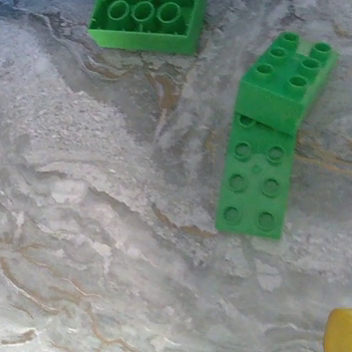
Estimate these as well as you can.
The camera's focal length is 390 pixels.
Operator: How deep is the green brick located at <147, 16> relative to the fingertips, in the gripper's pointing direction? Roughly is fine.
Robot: 18 cm.
